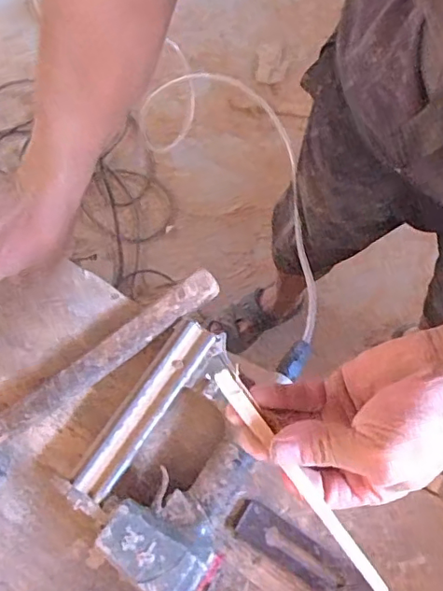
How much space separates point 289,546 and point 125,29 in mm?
470

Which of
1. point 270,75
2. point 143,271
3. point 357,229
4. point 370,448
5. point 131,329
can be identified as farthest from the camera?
point 270,75

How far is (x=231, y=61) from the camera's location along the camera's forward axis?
1.57 metres

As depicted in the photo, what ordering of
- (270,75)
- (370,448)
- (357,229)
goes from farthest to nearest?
1. (270,75)
2. (357,229)
3. (370,448)

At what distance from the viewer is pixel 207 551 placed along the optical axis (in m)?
0.46

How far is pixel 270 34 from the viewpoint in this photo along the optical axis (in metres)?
1.62

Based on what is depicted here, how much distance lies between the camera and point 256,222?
4.451ft

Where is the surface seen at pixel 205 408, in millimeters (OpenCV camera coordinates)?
(-17, 117, 544)

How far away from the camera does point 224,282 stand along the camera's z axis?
1302 millimetres

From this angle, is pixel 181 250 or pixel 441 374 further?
pixel 181 250

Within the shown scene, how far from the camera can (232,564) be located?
50.3 centimetres

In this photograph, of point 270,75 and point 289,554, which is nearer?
point 289,554

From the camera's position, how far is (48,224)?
0.49 metres

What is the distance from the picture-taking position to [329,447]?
29.5 cm

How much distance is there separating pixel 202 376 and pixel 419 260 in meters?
0.99

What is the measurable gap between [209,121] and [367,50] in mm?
1011

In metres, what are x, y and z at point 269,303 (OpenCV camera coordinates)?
(0.113, 0.021, 1.237)

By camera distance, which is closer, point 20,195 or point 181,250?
point 20,195

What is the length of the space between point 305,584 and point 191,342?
0.26m

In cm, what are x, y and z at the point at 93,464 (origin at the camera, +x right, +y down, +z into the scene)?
(-12.0, 15.8, 48.7)

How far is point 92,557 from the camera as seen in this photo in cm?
49.8

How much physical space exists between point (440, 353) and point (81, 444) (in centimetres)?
36.2

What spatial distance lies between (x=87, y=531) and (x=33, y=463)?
0.279 feet
